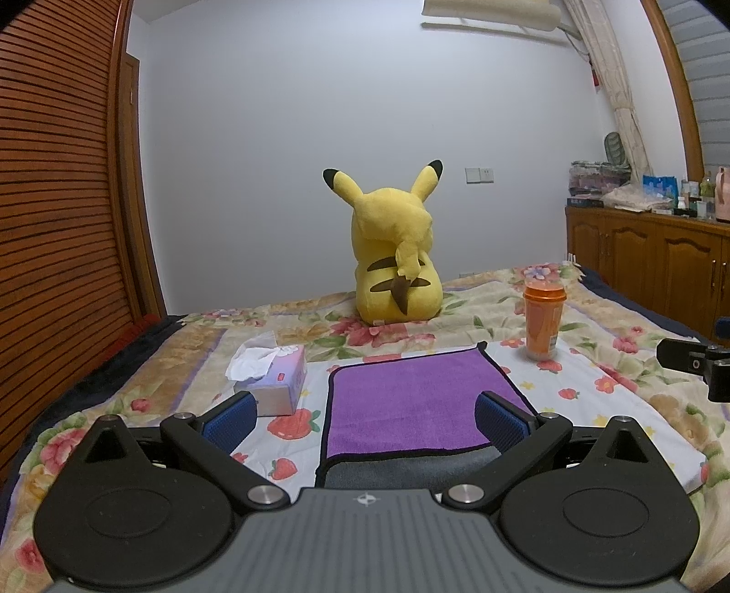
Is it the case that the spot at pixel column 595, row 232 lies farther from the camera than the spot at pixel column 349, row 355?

Yes

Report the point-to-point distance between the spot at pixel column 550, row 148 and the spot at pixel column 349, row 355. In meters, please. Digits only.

1.86

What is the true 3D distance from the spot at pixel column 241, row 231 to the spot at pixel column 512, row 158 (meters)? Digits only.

1.61

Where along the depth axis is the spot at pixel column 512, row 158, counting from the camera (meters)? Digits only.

1.70

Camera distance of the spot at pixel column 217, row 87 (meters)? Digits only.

1.48

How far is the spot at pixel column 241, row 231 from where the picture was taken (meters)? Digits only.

1.76

